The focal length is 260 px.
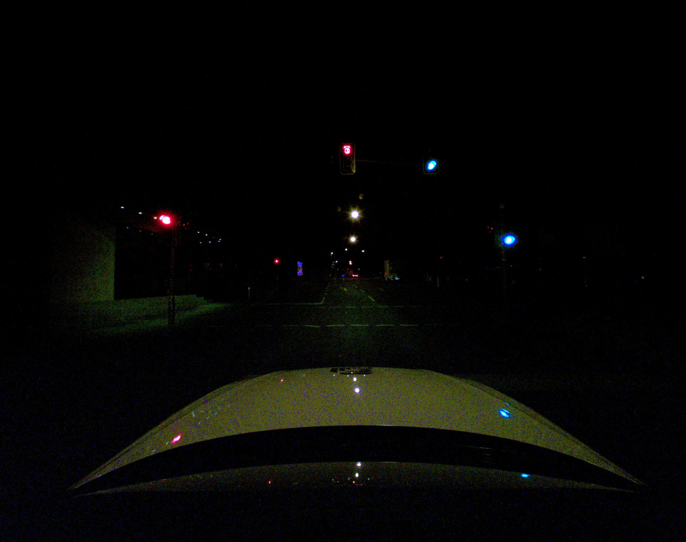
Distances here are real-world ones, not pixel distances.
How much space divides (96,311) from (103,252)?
1.60 metres

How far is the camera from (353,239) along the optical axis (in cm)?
4926

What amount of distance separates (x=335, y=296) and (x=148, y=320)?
9977 mm

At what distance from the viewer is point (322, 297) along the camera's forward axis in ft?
50.5

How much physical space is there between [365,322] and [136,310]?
7.18 m

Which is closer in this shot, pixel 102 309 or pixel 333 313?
pixel 102 309

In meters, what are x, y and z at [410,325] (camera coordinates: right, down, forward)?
(1.79, 1.56, 7.27)

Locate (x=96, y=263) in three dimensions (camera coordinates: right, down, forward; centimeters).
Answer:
(-671, -16, 684)

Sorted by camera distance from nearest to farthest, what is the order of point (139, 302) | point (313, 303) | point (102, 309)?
point (102, 309) < point (139, 302) < point (313, 303)

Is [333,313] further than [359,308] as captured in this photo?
No

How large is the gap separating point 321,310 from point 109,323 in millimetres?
6465

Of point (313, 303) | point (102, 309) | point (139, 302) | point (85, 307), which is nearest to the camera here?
point (85, 307)

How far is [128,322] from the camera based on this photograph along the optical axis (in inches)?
301

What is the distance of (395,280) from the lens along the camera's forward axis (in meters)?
31.6

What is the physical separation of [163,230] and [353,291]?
13.8m

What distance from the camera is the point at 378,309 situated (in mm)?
10375

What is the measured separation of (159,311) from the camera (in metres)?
9.01

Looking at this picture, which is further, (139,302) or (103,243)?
(139,302)

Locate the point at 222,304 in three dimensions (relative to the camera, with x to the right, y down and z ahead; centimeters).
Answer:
(-578, 159, 1184)

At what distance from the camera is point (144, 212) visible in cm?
710

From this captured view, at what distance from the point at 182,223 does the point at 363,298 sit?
31.4ft

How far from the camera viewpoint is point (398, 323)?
757cm

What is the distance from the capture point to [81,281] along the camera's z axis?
6.45 meters
